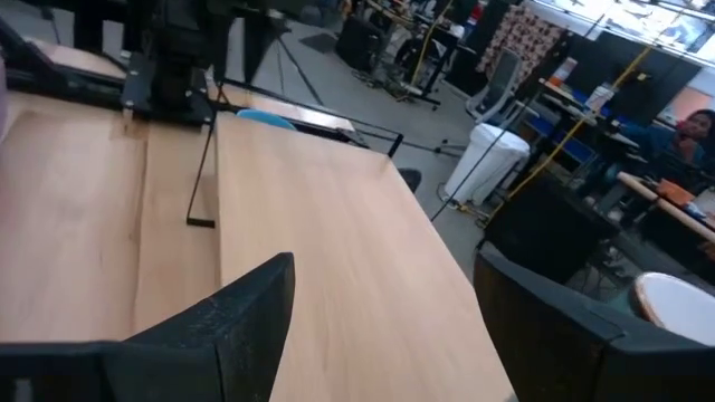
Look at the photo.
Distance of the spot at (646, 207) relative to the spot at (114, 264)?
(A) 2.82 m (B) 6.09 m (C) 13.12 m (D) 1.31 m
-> A
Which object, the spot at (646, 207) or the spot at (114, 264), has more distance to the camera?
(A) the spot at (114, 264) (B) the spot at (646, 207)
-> B
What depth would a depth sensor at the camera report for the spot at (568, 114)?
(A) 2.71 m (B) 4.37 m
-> A
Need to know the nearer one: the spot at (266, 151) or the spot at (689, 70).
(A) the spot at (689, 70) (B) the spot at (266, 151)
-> B
